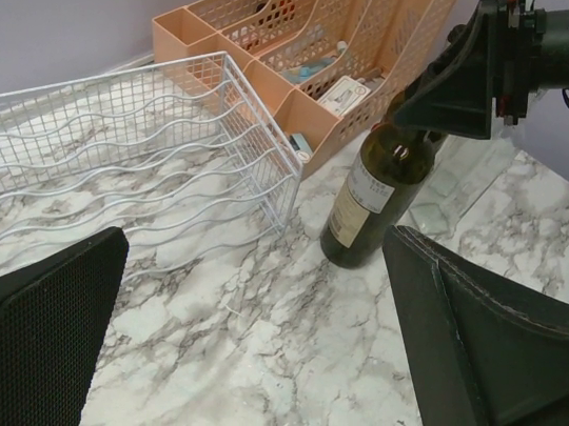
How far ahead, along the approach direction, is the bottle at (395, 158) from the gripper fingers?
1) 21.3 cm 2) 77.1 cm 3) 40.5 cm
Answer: 1) 21.3 cm
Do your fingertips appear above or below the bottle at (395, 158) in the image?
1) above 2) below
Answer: 2) below
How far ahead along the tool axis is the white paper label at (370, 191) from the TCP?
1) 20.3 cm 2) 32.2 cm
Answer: 1) 20.3 cm
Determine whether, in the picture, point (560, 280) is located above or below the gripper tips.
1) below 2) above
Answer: 1) below
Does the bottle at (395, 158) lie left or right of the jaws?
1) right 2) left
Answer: 1) right
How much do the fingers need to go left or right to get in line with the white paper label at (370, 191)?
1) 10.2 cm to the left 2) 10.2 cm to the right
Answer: 2) 10.2 cm to the right
